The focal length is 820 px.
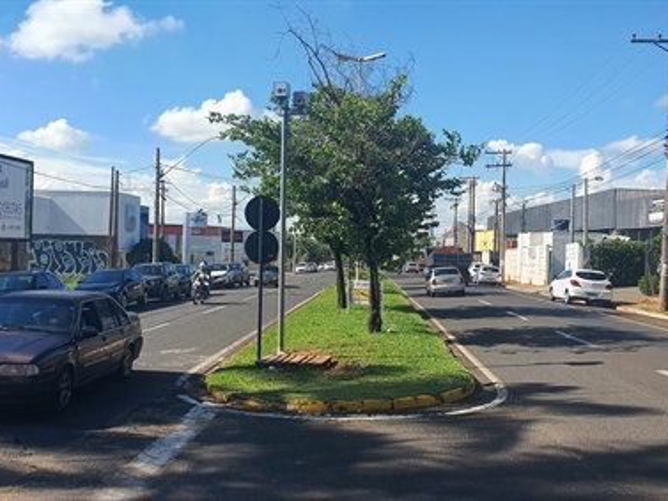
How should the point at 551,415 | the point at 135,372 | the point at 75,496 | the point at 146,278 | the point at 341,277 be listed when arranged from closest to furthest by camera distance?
the point at 75,496 < the point at 551,415 < the point at 135,372 < the point at 341,277 < the point at 146,278

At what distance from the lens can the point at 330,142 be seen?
16.7 metres

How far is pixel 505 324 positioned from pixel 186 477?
1671 centimetres

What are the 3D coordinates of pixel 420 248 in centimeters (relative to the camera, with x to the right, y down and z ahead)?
(205, -4, 1957)

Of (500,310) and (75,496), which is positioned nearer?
(75,496)

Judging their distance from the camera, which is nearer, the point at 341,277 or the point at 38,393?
the point at 38,393

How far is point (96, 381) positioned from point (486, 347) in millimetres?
8653

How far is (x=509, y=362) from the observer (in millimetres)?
14698

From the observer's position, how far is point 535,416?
9514 mm

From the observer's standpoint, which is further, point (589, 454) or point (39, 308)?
point (39, 308)

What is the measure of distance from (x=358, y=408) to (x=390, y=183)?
25.5 ft

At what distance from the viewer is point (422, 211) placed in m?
18.1

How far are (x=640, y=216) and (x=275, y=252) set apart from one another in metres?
56.6

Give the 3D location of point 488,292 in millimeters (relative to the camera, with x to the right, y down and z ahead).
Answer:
(7924, 2188, 42756)

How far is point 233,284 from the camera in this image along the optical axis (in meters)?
48.1

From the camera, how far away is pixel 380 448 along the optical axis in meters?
7.77

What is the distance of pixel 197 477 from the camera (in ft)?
21.8

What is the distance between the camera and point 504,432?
859cm

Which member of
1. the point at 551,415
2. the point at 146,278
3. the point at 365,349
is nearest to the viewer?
the point at 551,415

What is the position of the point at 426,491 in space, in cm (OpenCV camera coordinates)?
(70, 184, 633)

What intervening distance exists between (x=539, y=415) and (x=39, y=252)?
4824cm

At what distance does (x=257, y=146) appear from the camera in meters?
20.1

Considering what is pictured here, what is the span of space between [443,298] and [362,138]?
70.7 ft
